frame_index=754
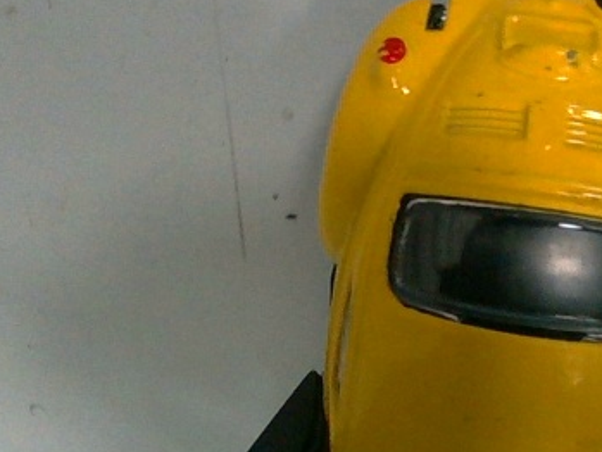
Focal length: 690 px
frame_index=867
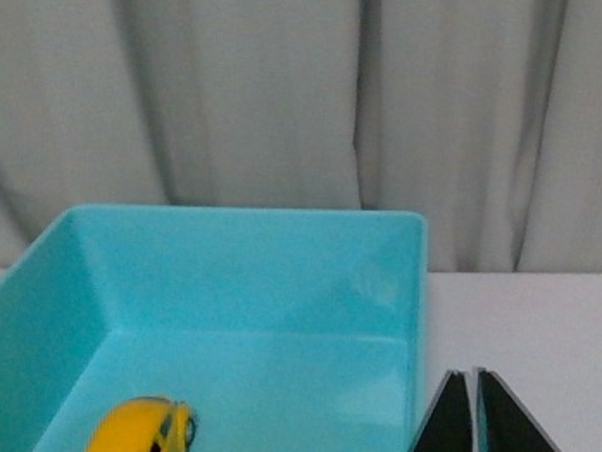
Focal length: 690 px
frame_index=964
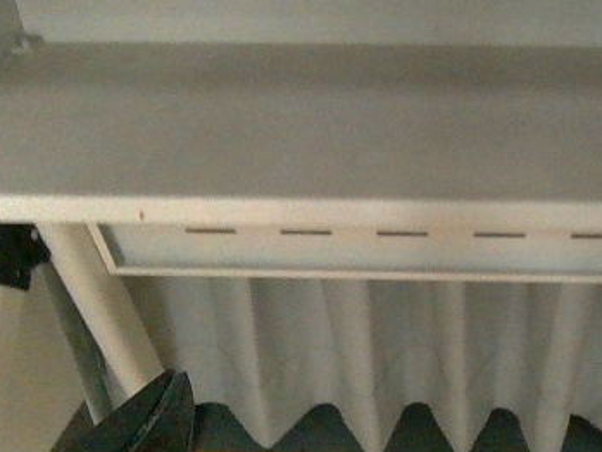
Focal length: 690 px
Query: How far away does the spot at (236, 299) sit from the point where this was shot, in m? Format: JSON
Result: {"value_m": 0.786}
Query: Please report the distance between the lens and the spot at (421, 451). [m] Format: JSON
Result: {"value_m": 0.811}
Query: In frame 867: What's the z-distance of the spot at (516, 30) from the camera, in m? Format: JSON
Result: {"value_m": 0.435}
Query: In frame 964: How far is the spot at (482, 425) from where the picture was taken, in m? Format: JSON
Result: {"value_m": 0.797}
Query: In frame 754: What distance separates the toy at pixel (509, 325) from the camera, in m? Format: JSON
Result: {"value_m": 0.066}
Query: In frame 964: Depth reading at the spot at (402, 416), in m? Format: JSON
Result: {"value_m": 0.846}
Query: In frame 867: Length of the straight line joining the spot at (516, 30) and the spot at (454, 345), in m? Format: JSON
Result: {"value_m": 0.221}
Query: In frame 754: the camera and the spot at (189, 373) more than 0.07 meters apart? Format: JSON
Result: {"value": true}
